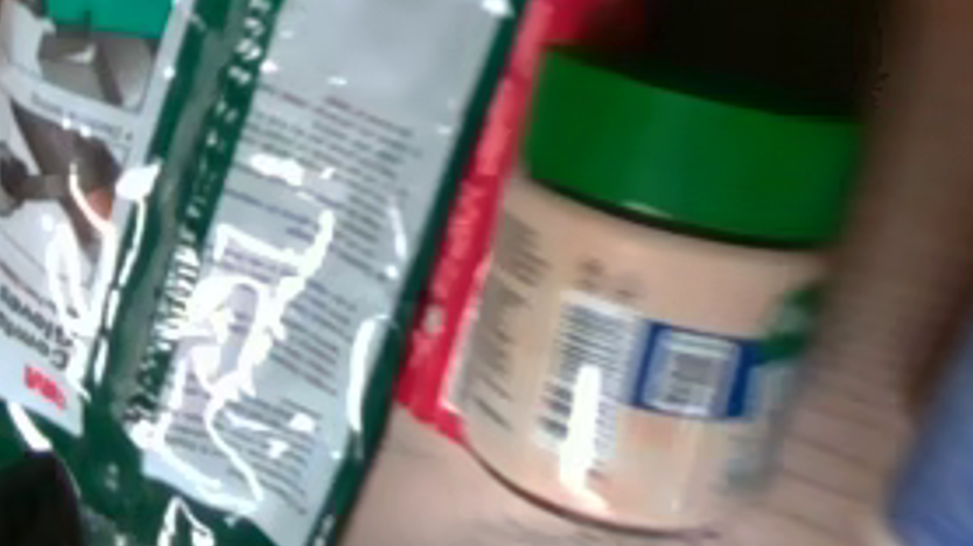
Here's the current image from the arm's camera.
(1) gripper aperture needed for the round green-lidded jar at pixel column 673, row 211? Report lengths in meters. Tell me briefly.
Solution: 0.062 m, roughly.
(2) Teleop here, how wide is the green lid at pixel column 726, row 169 so I can set the jaws? Report lengths in meters. Tell me briefly.
Solution: Close to 0.023 m.
(3) Could you tell me how long the green lid at pixel column 726, row 169 is in the real world? Report lengths in meters. Tell me briefly.
Solution: Approximately 0.060 m.
